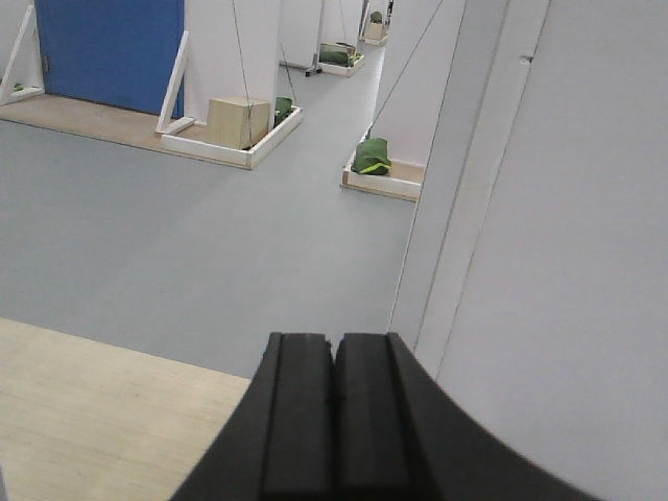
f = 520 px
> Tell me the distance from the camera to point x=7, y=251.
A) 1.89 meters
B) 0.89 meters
A)
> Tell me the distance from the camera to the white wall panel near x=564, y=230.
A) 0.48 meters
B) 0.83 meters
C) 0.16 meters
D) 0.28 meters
A)
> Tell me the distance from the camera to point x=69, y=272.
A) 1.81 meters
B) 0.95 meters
A)
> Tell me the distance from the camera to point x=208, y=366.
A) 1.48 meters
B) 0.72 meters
A)
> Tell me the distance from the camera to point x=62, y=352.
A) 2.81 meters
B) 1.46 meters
B)
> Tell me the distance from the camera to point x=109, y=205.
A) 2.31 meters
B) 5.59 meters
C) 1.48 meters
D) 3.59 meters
A)
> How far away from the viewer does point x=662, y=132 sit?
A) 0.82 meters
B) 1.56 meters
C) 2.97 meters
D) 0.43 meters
D)
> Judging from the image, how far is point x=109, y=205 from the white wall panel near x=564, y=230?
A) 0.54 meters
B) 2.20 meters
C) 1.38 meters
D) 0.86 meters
B)
